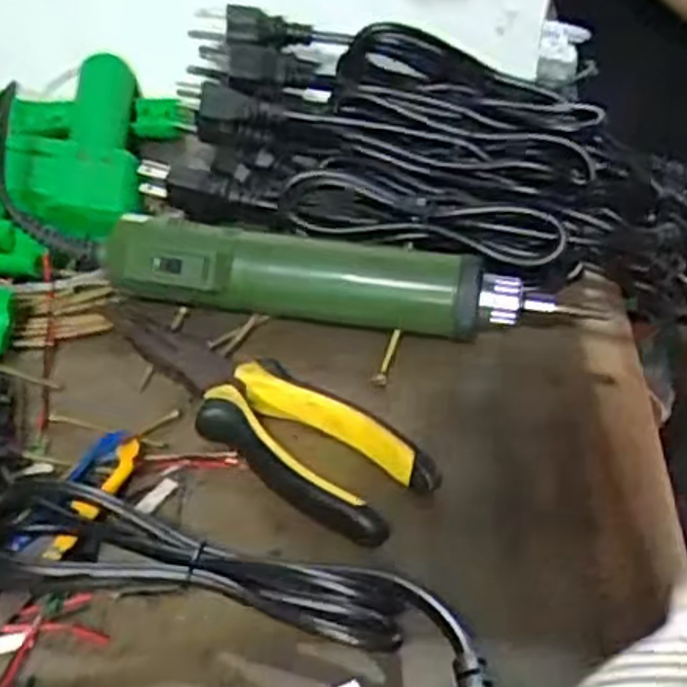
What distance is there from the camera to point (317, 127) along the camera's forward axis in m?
0.542

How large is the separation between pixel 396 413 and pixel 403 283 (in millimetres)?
68

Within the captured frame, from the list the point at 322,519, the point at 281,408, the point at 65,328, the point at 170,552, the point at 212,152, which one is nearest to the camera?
the point at 170,552

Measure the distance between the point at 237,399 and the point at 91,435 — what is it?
0.067 m

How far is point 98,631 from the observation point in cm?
32.9

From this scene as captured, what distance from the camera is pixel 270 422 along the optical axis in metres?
0.413

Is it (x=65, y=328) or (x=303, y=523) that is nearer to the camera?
(x=303, y=523)

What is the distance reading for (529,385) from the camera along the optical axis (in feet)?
1.433

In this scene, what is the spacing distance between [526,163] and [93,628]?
1.149 feet

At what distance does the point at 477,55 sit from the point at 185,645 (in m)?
0.403

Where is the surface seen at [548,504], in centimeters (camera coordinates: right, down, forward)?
(8.8, 6.9, 38.3)

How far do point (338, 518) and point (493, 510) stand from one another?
2.74 inches

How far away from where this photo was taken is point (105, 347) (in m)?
0.447

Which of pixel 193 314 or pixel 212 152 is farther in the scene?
pixel 212 152

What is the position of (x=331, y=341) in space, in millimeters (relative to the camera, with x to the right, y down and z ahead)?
(-6, -1, 454)

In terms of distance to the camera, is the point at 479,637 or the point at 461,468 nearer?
the point at 479,637

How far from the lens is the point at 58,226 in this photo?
485mm

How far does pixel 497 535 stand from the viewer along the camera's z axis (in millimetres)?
368

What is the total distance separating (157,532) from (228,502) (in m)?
0.051

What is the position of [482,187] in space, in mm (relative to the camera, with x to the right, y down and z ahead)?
(79, -88, 518)

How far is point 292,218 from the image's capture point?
499mm

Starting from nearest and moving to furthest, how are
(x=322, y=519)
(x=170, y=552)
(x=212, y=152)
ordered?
1. (x=170, y=552)
2. (x=322, y=519)
3. (x=212, y=152)

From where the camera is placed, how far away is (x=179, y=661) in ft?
1.044
